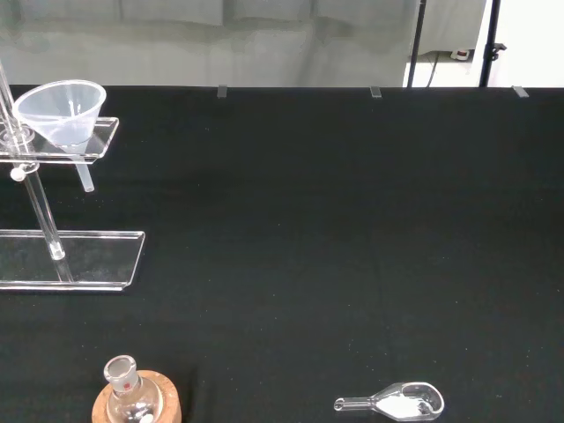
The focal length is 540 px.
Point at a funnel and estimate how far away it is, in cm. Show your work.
Position in the image: (62, 109)
Edges: (22, 96), (95, 123)
Span in pixels = sqrt((95 - 22)^2 + (123 - 96)^2) = 78 px
Physical span ≈ 8.5 cm
Depth = focal length * physical span / span in pixels = 540 * 8.5 / 78 = 58.8 cm
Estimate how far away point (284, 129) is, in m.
0.94
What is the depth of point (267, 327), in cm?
61.7
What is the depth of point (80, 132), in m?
0.55
